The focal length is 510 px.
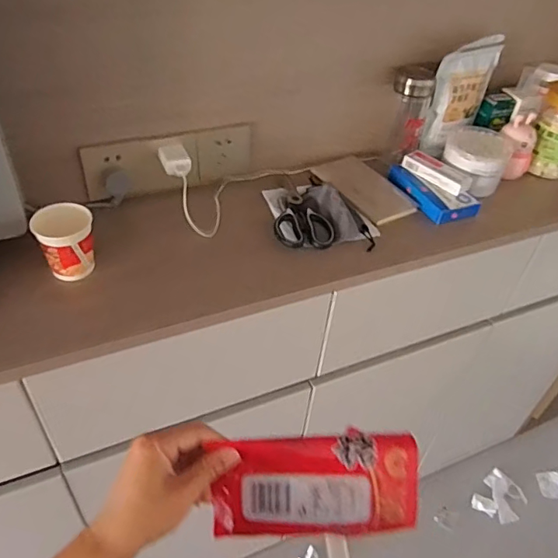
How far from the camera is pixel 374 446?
0.401 metres

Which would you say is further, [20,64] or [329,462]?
[20,64]

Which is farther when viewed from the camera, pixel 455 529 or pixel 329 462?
pixel 455 529

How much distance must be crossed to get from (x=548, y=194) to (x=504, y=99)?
20.0cm

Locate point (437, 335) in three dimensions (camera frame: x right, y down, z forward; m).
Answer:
(0.275, 0.098, 0.883)

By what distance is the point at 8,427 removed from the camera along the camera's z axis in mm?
705

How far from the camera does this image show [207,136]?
2.576ft

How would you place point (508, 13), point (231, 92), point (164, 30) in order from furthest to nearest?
1. point (508, 13)
2. point (231, 92)
3. point (164, 30)

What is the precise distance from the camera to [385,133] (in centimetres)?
89.2

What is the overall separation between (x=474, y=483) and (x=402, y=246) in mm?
1034

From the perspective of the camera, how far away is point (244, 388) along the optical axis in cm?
77.4

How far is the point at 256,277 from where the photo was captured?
0.701m

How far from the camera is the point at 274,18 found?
73.7 centimetres

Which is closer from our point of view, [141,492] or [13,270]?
[141,492]

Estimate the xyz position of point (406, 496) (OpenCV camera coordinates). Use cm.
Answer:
(10.2, 17.3, 40.4)

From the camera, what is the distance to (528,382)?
1318 mm

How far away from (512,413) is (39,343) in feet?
4.026

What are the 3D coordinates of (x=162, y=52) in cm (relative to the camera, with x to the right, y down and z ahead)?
(-16.3, -31.5, 70.7)

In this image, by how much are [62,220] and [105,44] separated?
24.4cm

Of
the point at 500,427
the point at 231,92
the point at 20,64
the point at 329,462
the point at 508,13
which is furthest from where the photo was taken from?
the point at 500,427

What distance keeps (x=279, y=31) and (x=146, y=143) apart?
0.257 meters

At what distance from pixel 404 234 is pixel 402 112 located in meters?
0.213

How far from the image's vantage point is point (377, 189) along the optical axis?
0.857 metres
